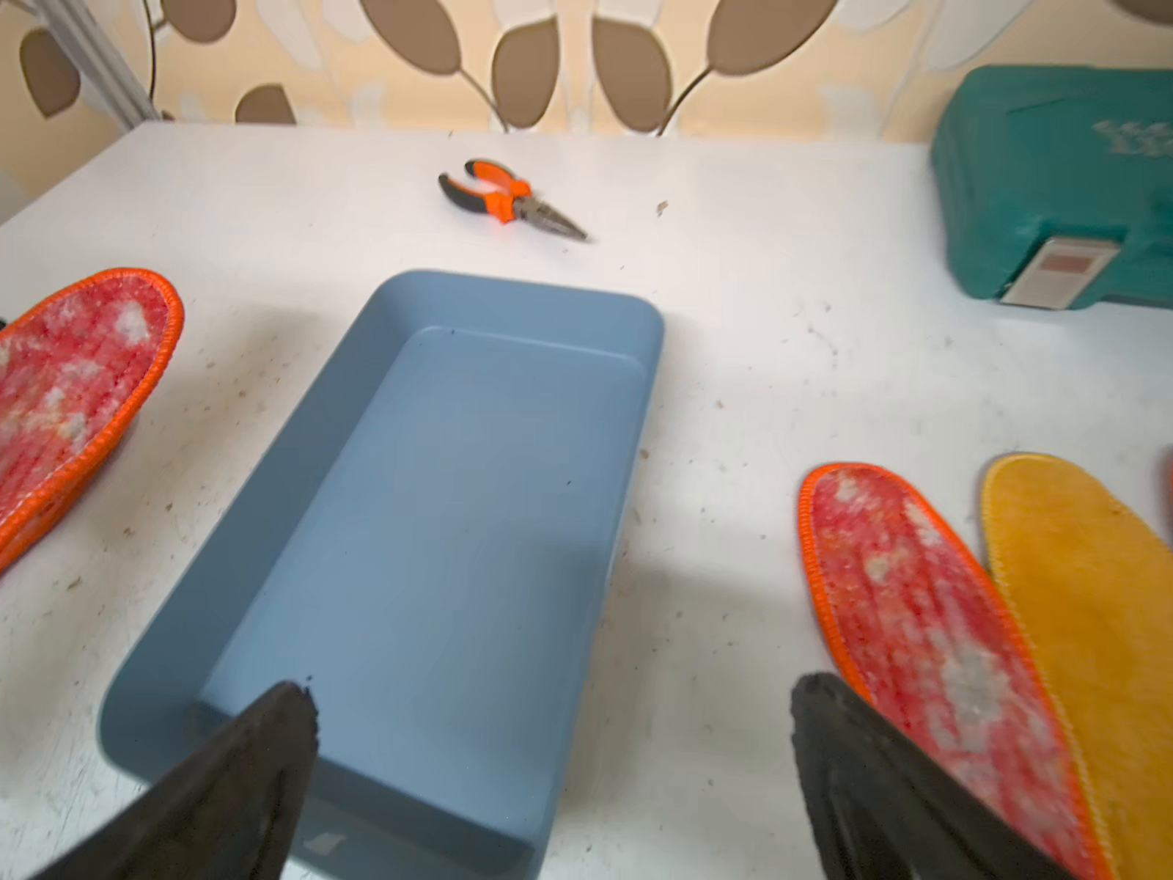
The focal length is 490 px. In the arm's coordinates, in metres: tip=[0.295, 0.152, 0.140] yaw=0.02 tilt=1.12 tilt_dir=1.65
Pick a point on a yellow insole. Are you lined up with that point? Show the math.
Yellow insole: pixel (1127, 621)
Spot straight below the gripper: (584, 778)
Offset right in the picture ≈ 0.226 m
Offset up in the picture ≈ 0.049 m
Picture right, in the arm's axes = (cos(yaw), sin(yaw)) = (cos(0.02), sin(0.02)) = (1.000, 0.020)
Picture up, in the arm's axes = (-sin(yaw), cos(yaw)) = (-0.020, 1.000)
Move = offset right × picture right + offset up × picture up = 0.226 × (1.000, 0.020) + 0.049 × (-0.020, 1.000) = (0.225, 0.054) m
Goal = tip + move = (0.295, 0.152) + (0.225, 0.054) = (0.520, 0.206) m
Distance to move = √(0.225² + 0.054²) = 0.231 m
Lined up (within 0.02 m)? 0.231 ≥ 0.02, so no
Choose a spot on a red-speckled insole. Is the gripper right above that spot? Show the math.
Red-speckled insole: pixel (922, 633)
Spot straight below the gripper: (584, 778)
Offset right in the picture ≈ 0.145 m
Offset up in the picture ≈ 0.047 m
Picture right, in the arm's axes = (cos(yaw), sin(yaw)) = (cos(0.02), sin(0.02)) = (1.000, 0.020)
Picture up, in the arm's axes = (-sin(yaw), cos(yaw)) = (-0.020, 1.000)
Move = offset right × picture right + offset up × picture up = 0.145 × (1.000, 0.020) + 0.047 × (-0.020, 1.000) = (0.144, 0.050) m
Goal = tip + move = (0.295, 0.152) + (0.144, 0.050) = (0.439, 0.202) m
Distance to move = √(0.144² + 0.050²) = 0.152 m
Lined up (within 0.02 m)? 0.152 ≥ 0.02, so no
